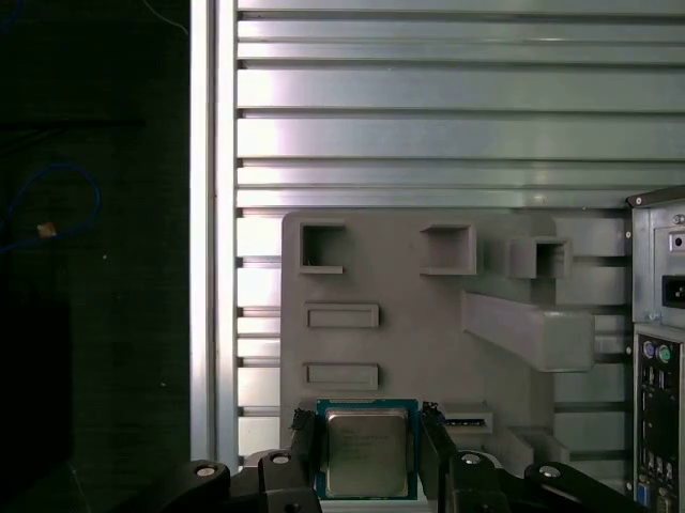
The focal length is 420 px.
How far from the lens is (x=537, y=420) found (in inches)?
13.21

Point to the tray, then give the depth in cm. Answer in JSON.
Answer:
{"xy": [428, 322], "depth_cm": 33.3}

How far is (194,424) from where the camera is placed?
0.336 metres

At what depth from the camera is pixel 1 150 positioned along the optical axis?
3.710 feet

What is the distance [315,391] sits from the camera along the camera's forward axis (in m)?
0.329

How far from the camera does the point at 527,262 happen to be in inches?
11.85

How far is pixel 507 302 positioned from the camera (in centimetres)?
24.4

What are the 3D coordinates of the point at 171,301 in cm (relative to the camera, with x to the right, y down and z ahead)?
(-48.1, 11.3, 118.5)

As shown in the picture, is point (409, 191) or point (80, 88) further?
point (80, 88)

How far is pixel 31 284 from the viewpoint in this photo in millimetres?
1175

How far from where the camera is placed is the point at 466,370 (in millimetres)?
334

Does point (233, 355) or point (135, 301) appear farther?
point (135, 301)

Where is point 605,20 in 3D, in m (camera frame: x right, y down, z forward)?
(0.216, -0.198, 0.344)

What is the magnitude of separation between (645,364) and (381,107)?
0.287 metres

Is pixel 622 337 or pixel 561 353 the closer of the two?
pixel 561 353

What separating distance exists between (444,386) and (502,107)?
23.0cm

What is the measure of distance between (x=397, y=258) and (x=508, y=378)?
0.431ft

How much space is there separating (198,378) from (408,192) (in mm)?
224
